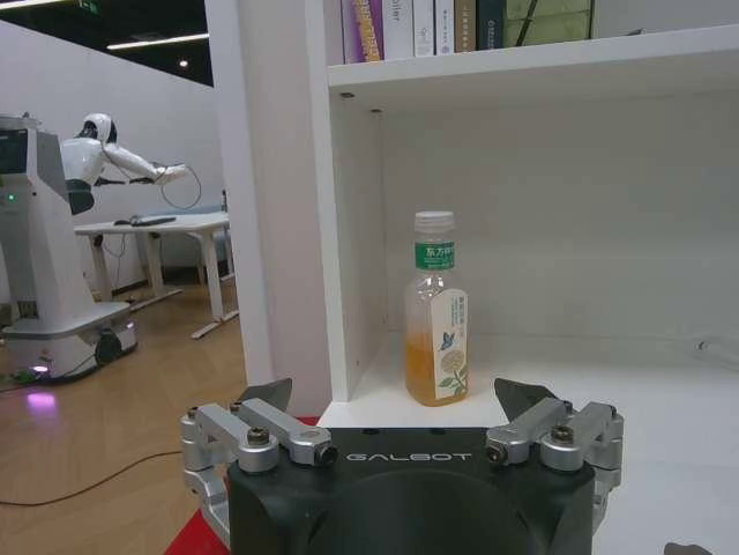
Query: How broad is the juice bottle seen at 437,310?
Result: 65 mm
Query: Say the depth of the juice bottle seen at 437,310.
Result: 457 mm
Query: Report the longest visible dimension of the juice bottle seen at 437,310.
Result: 203 mm
